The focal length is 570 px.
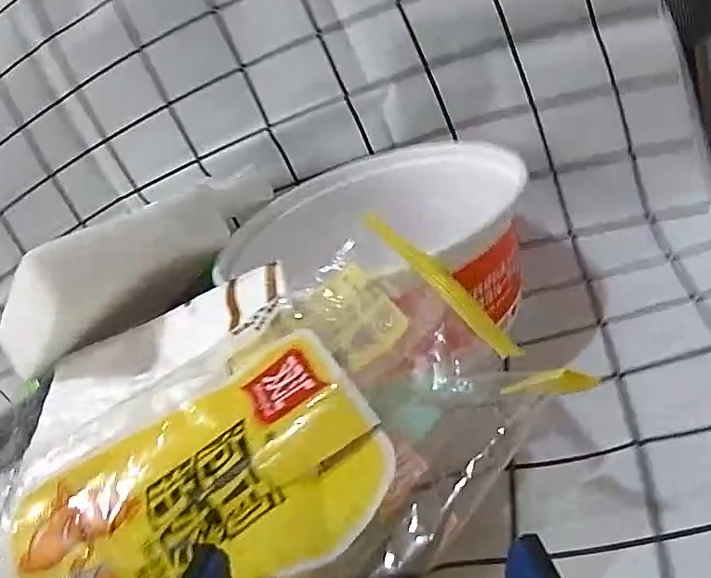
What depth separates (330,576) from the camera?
125 millimetres

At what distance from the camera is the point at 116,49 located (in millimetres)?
301

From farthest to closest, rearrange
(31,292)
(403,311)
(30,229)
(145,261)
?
(30,229), (145,261), (31,292), (403,311)

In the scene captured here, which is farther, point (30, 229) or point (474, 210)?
point (30, 229)

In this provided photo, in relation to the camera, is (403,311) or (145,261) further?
(145,261)

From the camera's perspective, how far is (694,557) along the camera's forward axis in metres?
0.136

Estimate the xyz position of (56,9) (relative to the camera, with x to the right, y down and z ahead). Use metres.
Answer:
(-0.179, -0.183, 0.289)

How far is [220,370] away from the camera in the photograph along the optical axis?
0.186 meters

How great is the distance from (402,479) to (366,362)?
38 mm

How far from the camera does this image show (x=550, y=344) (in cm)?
24.7

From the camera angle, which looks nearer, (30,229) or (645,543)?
(645,543)

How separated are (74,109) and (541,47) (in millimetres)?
270

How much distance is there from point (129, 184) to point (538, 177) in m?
0.246

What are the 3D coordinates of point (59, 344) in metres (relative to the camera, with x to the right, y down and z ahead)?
(-0.121, 0.018, 0.212)

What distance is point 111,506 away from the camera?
0.157 metres

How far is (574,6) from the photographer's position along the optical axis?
265 mm

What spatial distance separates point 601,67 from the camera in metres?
0.276

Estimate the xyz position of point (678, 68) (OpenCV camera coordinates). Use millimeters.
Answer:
(173, -132, 265)

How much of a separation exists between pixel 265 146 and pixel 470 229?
16.6 cm

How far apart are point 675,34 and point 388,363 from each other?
0.838 feet

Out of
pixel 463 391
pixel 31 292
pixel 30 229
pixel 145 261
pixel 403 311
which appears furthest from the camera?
pixel 30 229

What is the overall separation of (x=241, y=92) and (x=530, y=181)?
0.171 m

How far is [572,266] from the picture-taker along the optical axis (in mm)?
291
